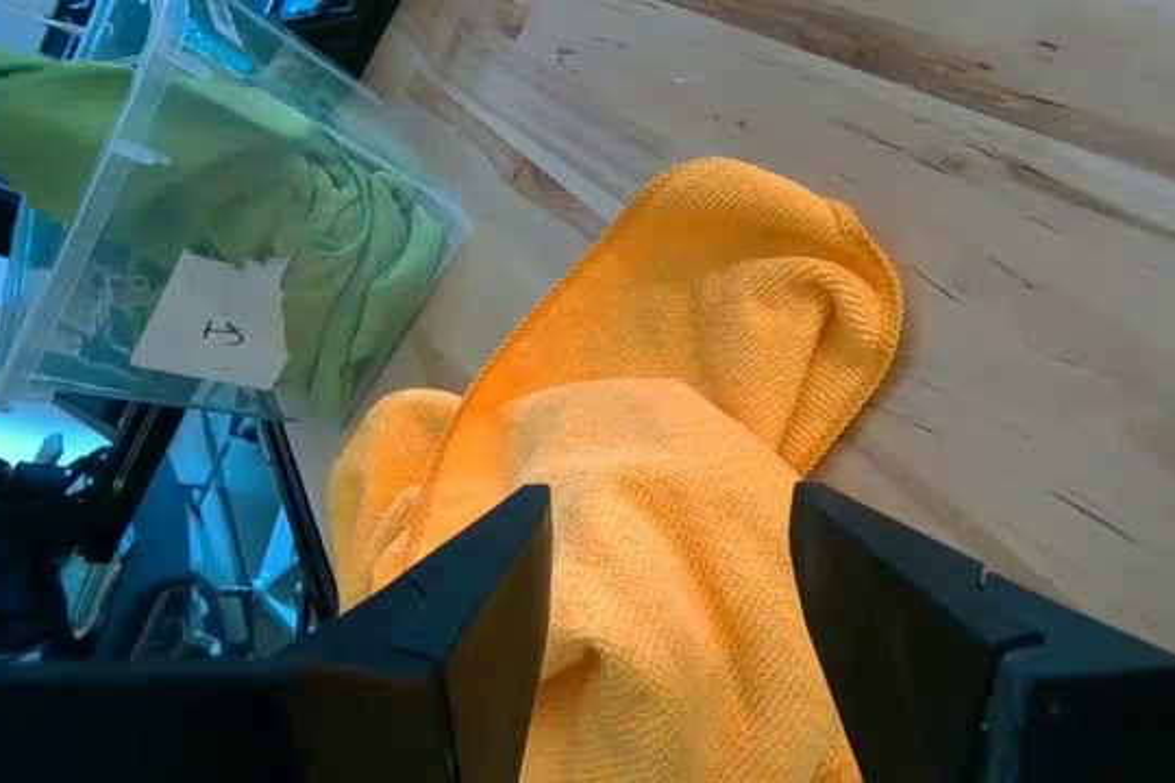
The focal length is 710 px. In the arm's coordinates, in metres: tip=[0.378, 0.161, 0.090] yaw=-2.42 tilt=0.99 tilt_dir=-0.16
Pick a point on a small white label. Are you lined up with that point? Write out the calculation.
Small white label: at (212, 333)
Where the gripper would land if it went straight down: (927, 563)
Gap right in the image ≈ -0.267 m
Gap up in the image ≈ 0.113 m
Image right, in the arm's axes = (cos(yaw), sin(yaw)) = (cos(-2.42), sin(-2.42)) = (-0.751, -0.661)
Image up, in the arm's axes = (-sin(yaw), cos(yaw)) = (0.661, -0.751)
Move = gap right · image right + gap up · image up = -0.267 · (-0.751, -0.661) + 0.113 · (0.661, -0.751) = (0.275, 0.092) m
New position = tip + move = (0.378, 0.161) + (0.275, 0.092) = (0.653, 0.253) m
Distance to move = √(0.275² + 0.092²) = 0.290 m
Lined up (within 0.02 m)? 0.290 ≥ 0.02, so no
